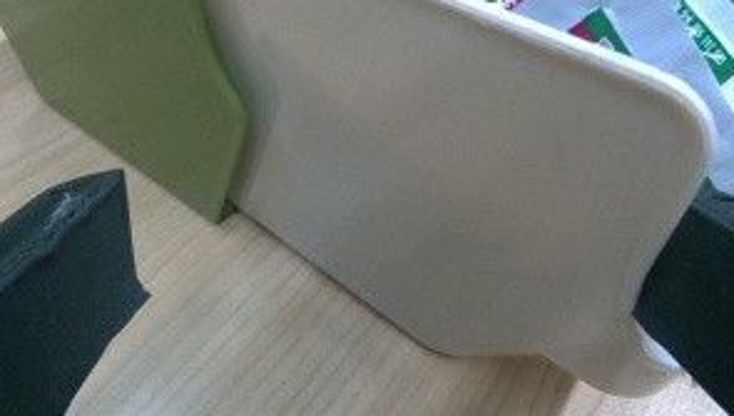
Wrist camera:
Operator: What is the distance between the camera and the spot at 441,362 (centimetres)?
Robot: roughly 16.3 centimetres
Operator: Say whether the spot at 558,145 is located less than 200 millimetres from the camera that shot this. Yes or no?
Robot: yes
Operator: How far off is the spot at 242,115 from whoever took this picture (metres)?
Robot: roughly 0.132 metres
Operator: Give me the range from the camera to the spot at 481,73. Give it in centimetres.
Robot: roughly 8.1 centimetres
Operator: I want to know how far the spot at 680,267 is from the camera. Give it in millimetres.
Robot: roughly 79 millimetres
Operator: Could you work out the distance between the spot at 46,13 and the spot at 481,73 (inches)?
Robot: roughly 6.1 inches
